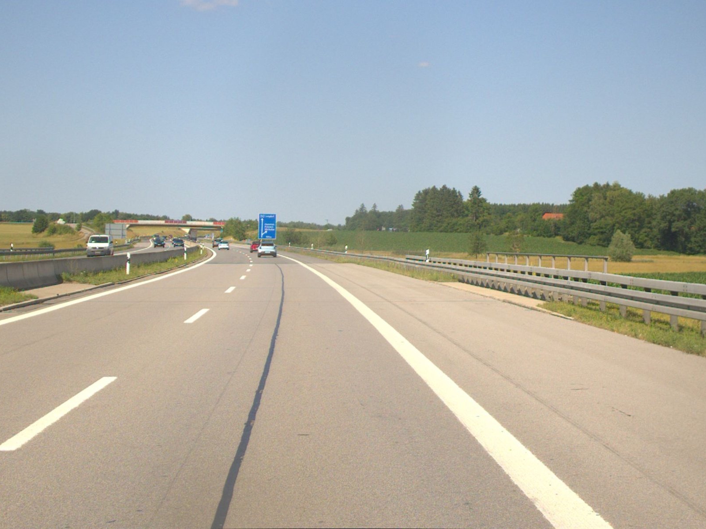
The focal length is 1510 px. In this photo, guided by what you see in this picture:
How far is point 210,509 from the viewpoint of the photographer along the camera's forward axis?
8644 millimetres

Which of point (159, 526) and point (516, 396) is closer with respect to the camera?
point (159, 526)

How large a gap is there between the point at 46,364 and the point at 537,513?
1126cm

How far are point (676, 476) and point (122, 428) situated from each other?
4.71 meters

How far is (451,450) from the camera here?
11.0 metres

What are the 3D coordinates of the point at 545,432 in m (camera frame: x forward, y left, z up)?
(12.20, -1.55, -1.35)

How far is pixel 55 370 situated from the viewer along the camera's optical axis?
17.8 metres

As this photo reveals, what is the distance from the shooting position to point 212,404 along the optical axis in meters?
14.2

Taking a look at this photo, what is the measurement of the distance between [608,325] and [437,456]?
55.5 ft

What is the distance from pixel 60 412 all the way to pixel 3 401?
1367mm

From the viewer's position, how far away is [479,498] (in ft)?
29.9

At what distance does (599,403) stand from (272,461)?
4809mm

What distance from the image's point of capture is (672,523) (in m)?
8.27

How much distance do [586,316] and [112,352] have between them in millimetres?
12353

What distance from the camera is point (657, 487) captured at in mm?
9477

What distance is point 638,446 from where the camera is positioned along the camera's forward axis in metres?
11.4

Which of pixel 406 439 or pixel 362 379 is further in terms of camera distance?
pixel 362 379

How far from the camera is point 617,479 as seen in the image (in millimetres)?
9783

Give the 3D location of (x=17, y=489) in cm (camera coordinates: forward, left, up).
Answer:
(929, 207, -138)

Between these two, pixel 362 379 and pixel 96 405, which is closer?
pixel 96 405

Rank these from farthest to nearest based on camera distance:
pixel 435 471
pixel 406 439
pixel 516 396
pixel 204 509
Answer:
pixel 516 396
pixel 406 439
pixel 435 471
pixel 204 509

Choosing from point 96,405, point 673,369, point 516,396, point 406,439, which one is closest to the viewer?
point 406,439

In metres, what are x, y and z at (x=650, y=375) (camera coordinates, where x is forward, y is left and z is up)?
(17.47, -3.43, -1.28)
